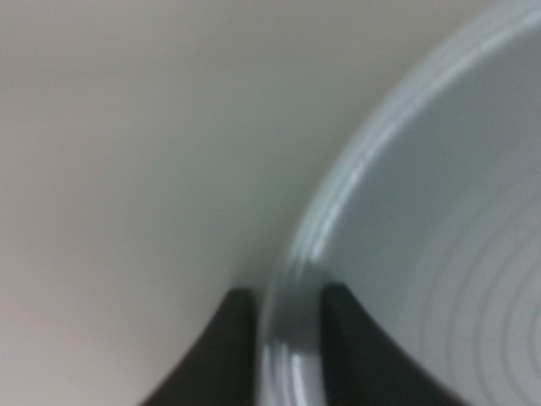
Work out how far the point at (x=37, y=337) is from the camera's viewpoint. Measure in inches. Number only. 5.0
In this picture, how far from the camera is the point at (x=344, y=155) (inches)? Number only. 4.4
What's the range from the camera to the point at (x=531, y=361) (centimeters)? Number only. 12.8
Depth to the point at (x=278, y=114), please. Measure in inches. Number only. 4.5
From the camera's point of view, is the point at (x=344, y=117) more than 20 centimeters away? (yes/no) no
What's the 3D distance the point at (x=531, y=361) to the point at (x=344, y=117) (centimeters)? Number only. 7.8
